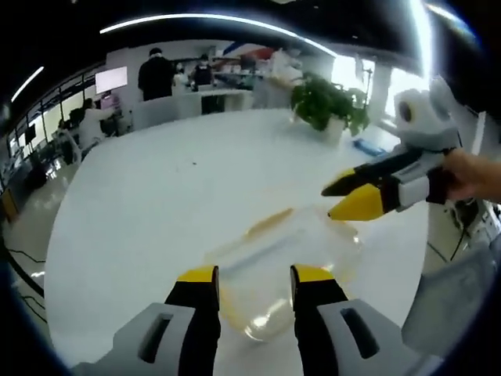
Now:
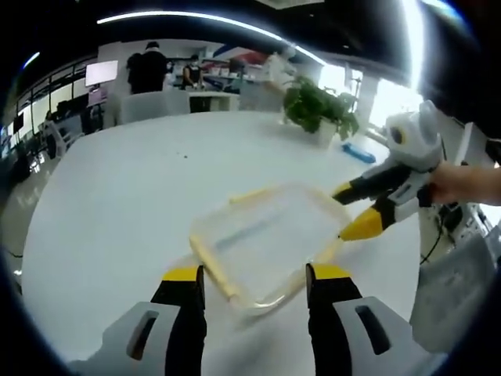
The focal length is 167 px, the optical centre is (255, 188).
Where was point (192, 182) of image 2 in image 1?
[200, 189]
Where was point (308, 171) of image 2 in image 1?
[314, 171]
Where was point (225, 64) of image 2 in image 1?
[236, 61]
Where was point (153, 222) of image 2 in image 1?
[165, 227]
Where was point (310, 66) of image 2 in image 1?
[322, 58]
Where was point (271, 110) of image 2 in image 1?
[282, 107]
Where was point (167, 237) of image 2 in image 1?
[176, 241]
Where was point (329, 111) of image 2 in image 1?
[336, 108]
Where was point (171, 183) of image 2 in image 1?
[182, 190]
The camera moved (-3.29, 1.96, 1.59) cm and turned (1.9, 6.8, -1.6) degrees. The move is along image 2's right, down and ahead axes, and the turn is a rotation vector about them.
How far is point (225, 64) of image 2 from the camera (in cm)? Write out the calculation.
In image 1: (236, 61)
Lens distortion: too large to triangulate
Estimated depth ≈ 314.8 cm
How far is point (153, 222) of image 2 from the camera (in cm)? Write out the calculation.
In image 1: (165, 227)
Lens distortion: too large to triangulate
Estimated depth ≈ 21.8 cm
